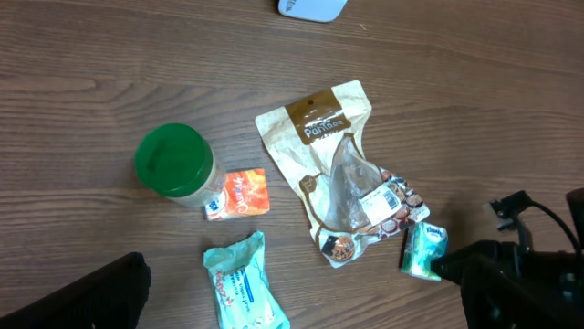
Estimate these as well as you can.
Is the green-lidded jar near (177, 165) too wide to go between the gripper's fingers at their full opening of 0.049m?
yes

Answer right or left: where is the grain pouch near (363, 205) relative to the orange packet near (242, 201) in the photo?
right

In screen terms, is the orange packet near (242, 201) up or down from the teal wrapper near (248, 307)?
up

